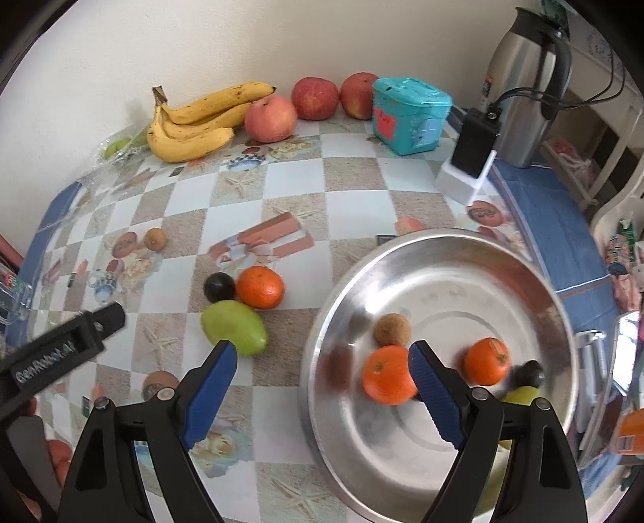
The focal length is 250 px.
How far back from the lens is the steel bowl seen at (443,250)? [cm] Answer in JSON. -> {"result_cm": 18.6}
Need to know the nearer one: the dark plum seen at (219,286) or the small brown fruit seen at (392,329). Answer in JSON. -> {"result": "small brown fruit"}
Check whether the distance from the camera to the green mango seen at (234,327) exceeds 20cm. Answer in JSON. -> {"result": false}
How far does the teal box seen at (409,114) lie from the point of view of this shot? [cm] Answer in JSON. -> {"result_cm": 22.8}
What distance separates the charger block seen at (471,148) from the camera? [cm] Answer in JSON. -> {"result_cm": 19.6}
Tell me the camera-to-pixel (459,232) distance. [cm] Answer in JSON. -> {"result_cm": 18.1}
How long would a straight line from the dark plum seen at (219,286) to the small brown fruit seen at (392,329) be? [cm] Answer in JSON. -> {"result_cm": 13.5}
